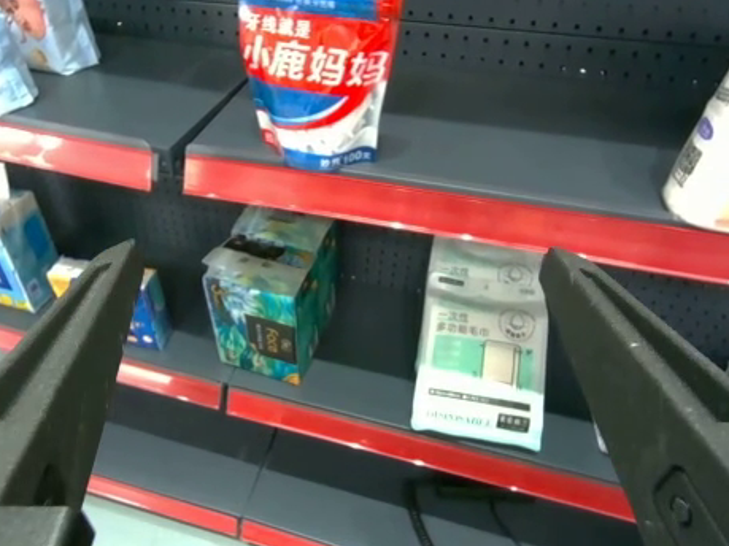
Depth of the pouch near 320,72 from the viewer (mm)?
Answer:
439mm
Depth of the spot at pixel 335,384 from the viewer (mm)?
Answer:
758mm
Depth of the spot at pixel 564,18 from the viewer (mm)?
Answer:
630mm
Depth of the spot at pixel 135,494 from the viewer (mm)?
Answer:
924mm
